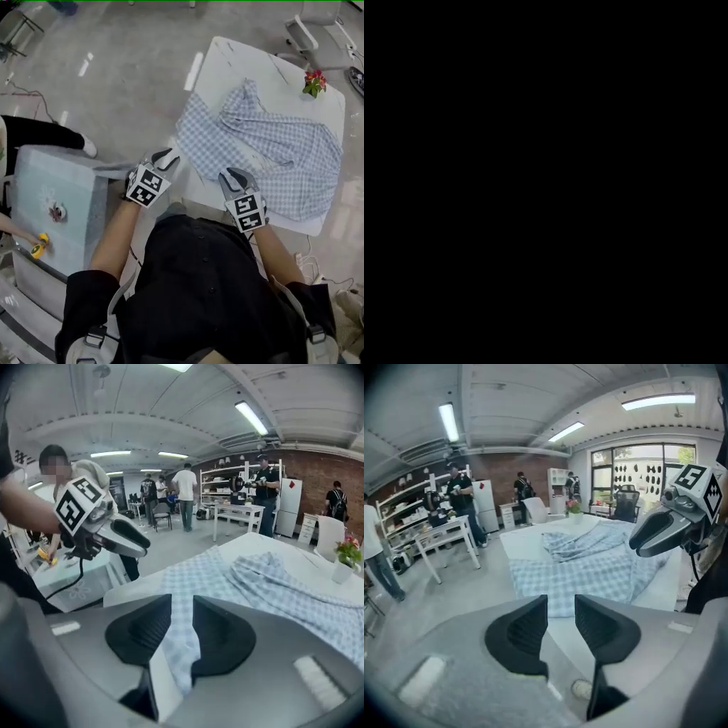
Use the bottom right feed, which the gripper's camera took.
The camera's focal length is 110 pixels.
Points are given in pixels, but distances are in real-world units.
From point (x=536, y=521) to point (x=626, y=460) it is 3671mm.
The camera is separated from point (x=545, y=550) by 375mm.
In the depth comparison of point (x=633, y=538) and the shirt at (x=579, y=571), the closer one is point (x=633, y=538).
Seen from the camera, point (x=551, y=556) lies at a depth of 339mm.
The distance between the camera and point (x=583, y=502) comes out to 4086mm.
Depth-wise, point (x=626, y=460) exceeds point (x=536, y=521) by 870mm.
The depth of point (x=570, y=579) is 239mm.
